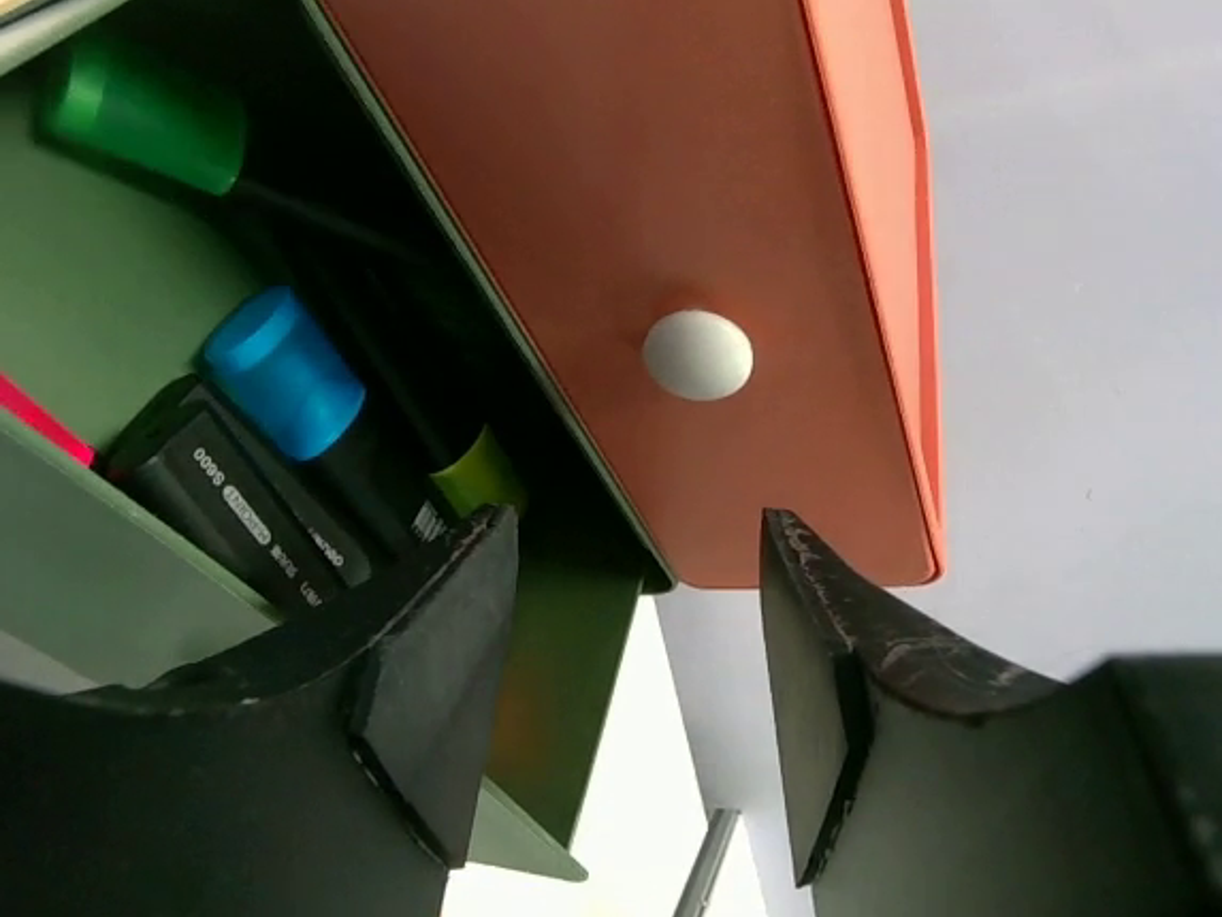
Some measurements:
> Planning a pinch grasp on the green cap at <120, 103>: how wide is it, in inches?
0.8 inches
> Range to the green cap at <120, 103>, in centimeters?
15.6 centimeters
